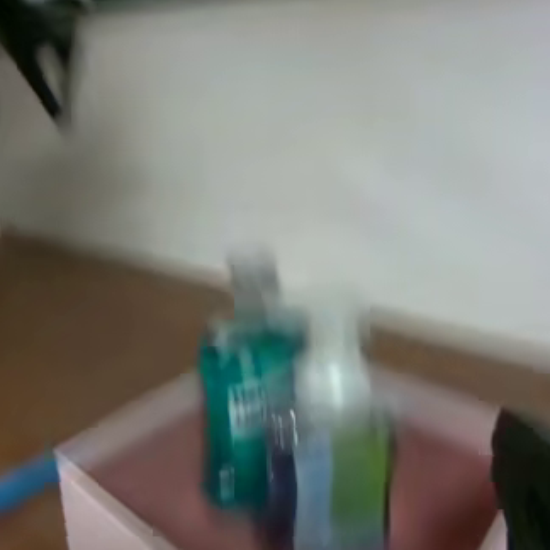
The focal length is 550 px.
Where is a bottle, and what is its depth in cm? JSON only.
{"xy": [340, 440], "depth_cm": 30.3}
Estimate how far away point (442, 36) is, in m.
0.556
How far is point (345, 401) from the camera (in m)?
0.303
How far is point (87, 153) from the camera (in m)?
0.923
